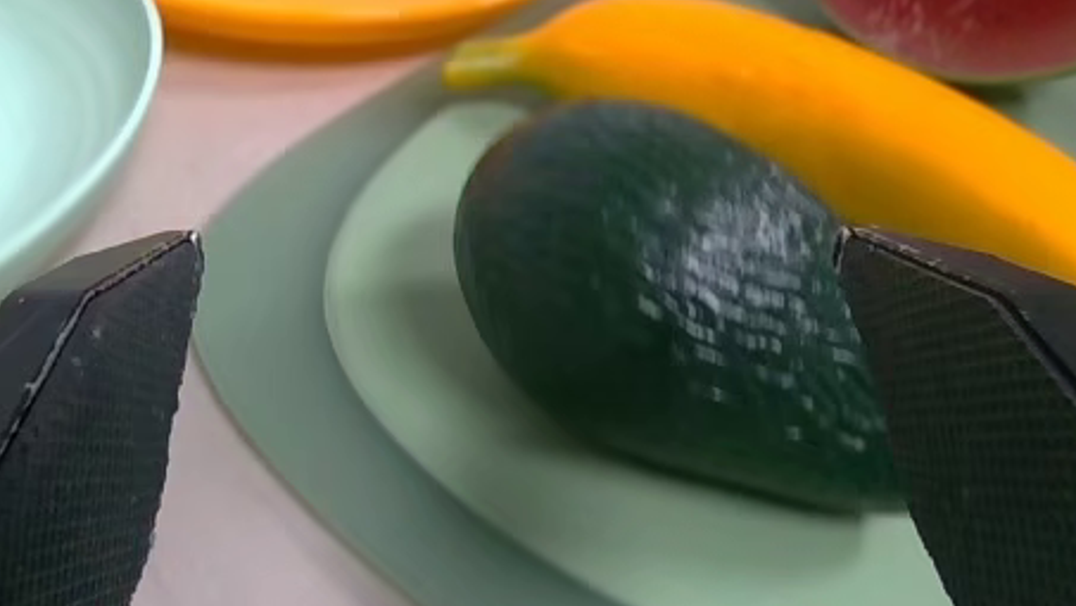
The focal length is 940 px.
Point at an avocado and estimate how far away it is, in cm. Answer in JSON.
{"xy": [652, 281], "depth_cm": 13.0}
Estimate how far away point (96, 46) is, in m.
0.227
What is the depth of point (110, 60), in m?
0.220
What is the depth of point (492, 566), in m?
0.143
